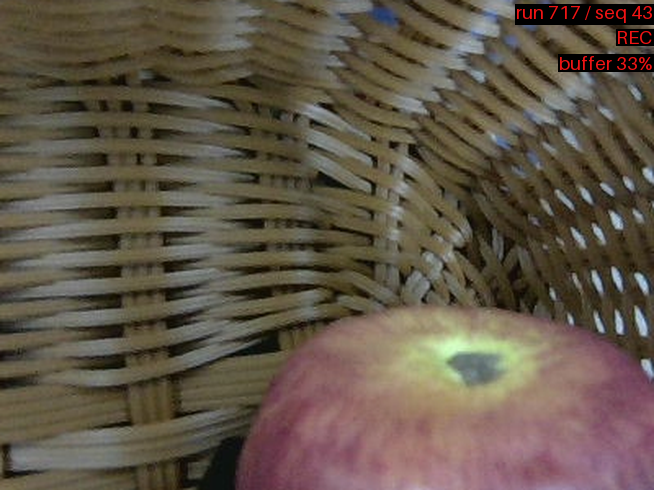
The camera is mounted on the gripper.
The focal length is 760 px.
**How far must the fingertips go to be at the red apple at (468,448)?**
1.9 inches

